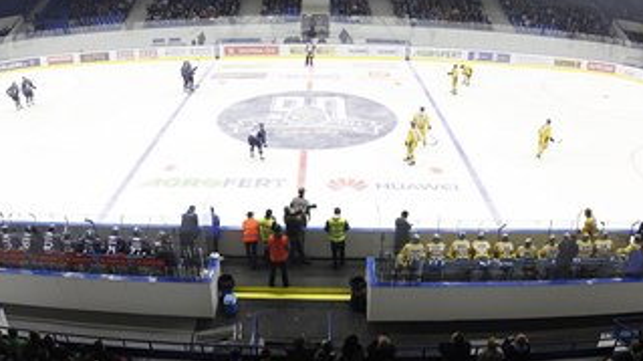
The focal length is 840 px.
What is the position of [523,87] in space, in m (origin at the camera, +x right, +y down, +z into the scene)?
(8.03, -3.70, 33.48)

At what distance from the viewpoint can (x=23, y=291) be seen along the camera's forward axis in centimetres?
1687

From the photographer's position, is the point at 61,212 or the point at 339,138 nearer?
the point at 61,212

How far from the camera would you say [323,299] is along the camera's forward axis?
16972 mm

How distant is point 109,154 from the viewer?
25.3 meters

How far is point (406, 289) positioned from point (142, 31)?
2629cm

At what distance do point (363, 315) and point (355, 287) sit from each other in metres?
0.56

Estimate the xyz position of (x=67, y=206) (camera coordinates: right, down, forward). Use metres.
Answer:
(-6.50, 0.67, 21.41)

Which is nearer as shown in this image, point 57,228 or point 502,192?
point 57,228

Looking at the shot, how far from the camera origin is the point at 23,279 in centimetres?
1677

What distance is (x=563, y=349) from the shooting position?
546 inches

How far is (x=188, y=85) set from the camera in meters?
32.5

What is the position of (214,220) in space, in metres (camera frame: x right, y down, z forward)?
(-2.33, 0.88, 18.33)

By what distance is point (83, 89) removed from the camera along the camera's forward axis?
109 ft

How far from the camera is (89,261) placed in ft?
54.5

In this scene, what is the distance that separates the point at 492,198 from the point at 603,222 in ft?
9.32

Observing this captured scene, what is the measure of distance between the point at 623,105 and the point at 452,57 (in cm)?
852

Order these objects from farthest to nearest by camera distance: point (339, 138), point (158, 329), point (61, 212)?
point (339, 138) → point (61, 212) → point (158, 329)

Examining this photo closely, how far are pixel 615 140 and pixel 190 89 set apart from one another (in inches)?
617

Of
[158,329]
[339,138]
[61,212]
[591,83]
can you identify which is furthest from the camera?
[591,83]

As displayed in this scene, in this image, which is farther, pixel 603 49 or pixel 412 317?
pixel 603 49

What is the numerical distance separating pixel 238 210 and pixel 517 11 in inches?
1149

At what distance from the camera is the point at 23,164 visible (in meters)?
24.7
